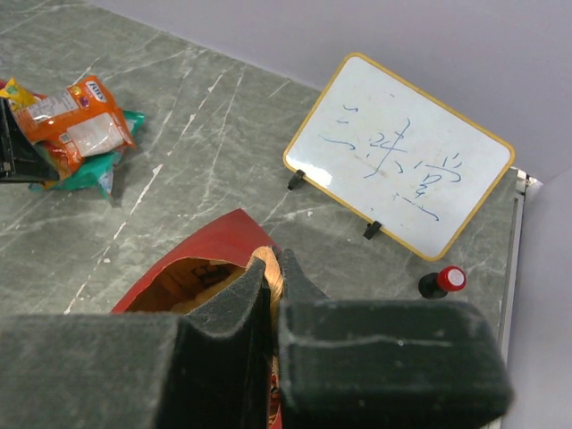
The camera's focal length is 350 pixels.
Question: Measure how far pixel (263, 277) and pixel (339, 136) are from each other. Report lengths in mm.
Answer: I'd say 478 millimeters.

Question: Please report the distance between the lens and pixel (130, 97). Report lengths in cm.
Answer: Somewhere near 63.0 centimeters.

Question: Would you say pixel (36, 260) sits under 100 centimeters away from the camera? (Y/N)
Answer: Y

